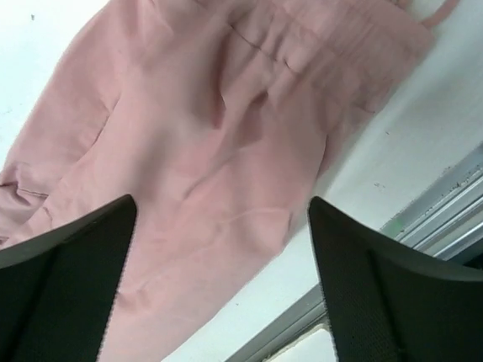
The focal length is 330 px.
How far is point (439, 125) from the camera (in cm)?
19.1
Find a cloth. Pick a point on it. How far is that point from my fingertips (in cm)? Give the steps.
Where the fingertips would meet: at (220, 201), depth ≈ 14.9 cm
Cloth: at (205, 97), depth ≈ 20.1 cm
Forward = object depth - fingertip depth = 20.1 - 14.9 = 5.2 cm
Right of the fingertips ≈ -1.2 cm
Down from the fingertips ≈ -5.8 cm
Total distance = √(forward² + right² + down²) = √(5.2² + (-1.2)² + (-5.8)²) = 7.9 cm
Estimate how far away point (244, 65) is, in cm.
19.9
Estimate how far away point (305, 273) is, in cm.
29.2
